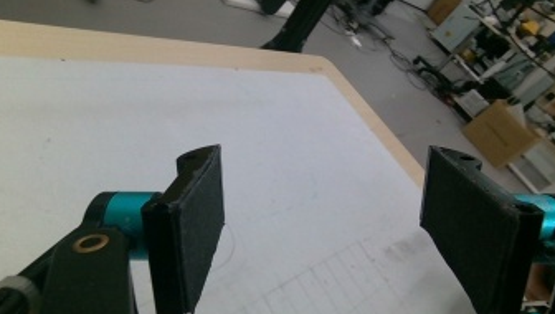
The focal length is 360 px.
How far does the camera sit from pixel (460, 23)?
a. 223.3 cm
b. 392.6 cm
b. 392.6 cm
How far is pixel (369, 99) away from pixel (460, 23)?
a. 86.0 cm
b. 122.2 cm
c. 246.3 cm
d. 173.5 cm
c. 246.3 cm
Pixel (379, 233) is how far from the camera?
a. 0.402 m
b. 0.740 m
a. 0.402 m
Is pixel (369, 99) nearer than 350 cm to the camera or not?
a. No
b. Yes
b. Yes
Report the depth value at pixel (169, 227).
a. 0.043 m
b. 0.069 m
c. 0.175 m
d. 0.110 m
b. 0.069 m
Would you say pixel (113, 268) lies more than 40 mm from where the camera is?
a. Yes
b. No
a. Yes
